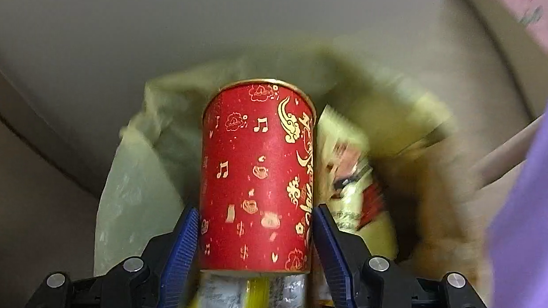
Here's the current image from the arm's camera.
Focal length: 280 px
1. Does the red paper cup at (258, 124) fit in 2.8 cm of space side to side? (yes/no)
No
